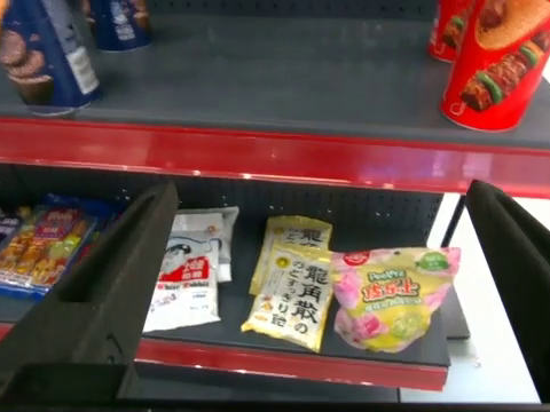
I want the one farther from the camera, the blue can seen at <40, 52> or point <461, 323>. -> Point <461, 323>
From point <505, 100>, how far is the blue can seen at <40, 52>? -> 35.1 centimeters
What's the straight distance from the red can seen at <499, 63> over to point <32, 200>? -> 93.3 centimeters
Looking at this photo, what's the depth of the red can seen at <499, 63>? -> 26.4 centimeters
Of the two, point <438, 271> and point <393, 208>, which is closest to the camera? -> Point <438, 271>
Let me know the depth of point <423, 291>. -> 52.6 centimeters
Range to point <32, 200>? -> 87.3 centimeters
